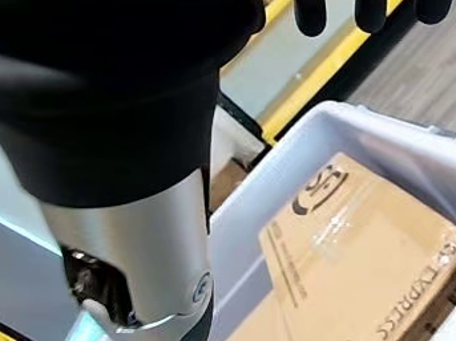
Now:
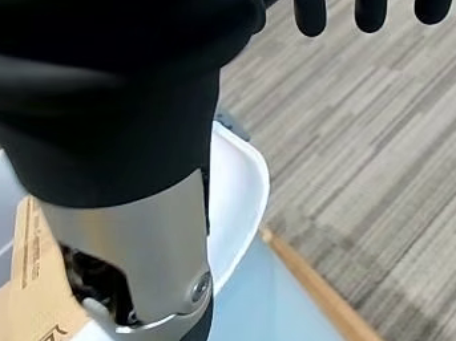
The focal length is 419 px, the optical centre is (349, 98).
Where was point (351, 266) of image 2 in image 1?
out of view
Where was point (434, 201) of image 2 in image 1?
out of view
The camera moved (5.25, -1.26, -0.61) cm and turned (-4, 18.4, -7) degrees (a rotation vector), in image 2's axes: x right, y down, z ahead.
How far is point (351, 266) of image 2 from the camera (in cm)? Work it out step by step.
Same point in image 1: out of view, so can't triangulate
Estimated depth ≈ 68.9 cm
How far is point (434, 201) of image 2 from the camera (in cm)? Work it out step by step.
Same point in image 1: out of view, so can't triangulate
Estimated depth ≈ 70.7 cm
